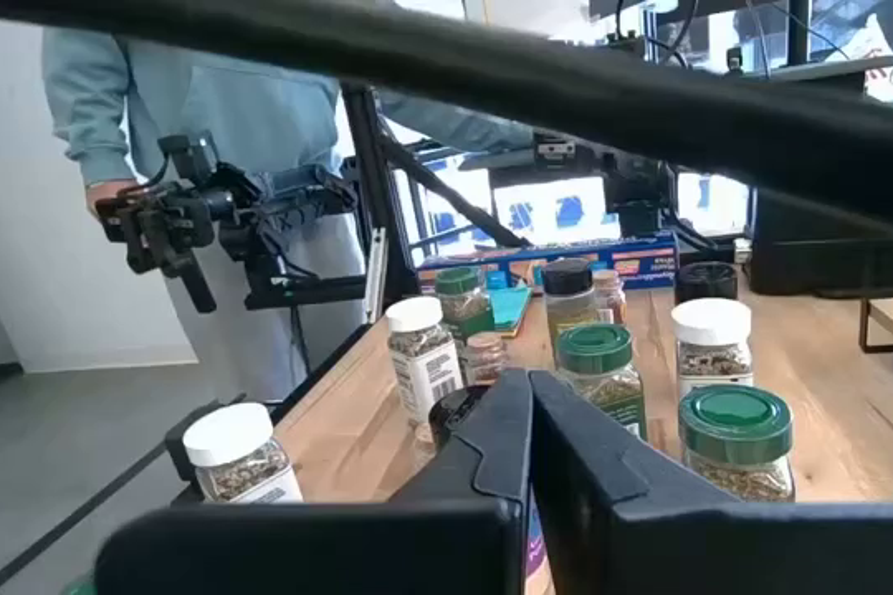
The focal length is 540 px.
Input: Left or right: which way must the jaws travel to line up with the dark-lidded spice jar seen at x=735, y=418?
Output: Right
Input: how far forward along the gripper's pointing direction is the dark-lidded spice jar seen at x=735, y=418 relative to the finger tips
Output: 94 mm
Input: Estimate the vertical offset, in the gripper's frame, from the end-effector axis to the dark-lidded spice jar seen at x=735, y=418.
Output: 68 mm down
